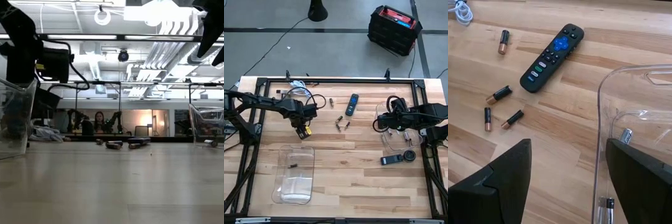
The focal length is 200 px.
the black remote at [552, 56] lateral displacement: left: 1.1 cm
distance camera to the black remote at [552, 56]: 34.1 cm
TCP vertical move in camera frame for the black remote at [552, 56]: up
